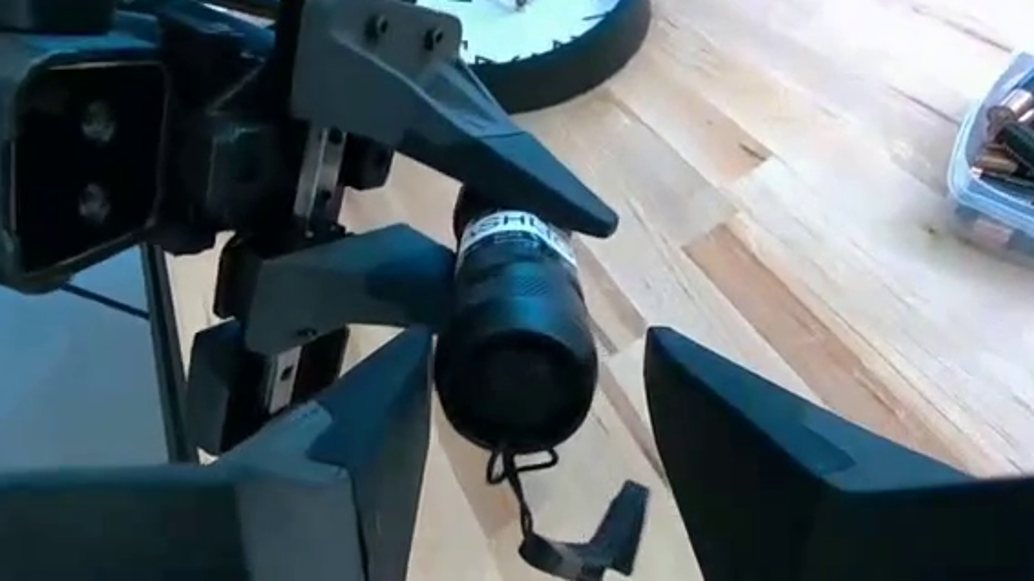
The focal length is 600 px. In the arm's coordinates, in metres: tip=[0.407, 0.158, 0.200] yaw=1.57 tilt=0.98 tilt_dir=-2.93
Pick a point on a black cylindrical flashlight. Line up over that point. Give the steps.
Black cylindrical flashlight: at (516, 315)
Where the gripper would land: (554, 355)
Offset right in the image ~ -0.002 m
Offset up in the image ~ 0.000 m
Image right, in the arm's axes = (cos(yaw), sin(yaw)) = (cos(1.57), sin(1.57)) = (0.001, 1.000)
Image up, in the arm's axes = (-sin(yaw), cos(yaw)) = (-1.000, 0.001)
Move = offset right * image right + offset up * image up = -0.002 * (0.001, 1.000) + 0.000 * (-1.000, 0.001) = (0.000, -0.002) m
Target = tip + move = (0.407, 0.158) + (0.000, -0.002) = (0.407, 0.156) m
Distance to move = sqrt(0.000**2 + (-0.002)**2) = 0.002 m
Already lined up (within 0.02 m)? 0.002 < 0.02, so yes
